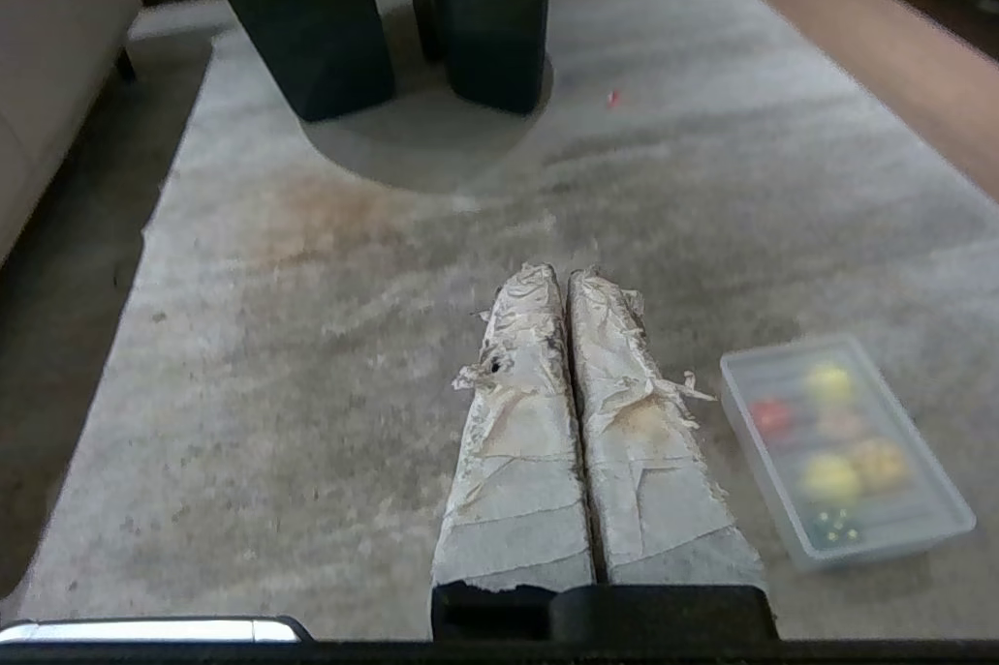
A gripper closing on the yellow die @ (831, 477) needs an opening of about 6 cm.
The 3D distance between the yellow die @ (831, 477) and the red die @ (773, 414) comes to 10 cm.
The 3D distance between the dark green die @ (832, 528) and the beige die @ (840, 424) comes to 13 cm.
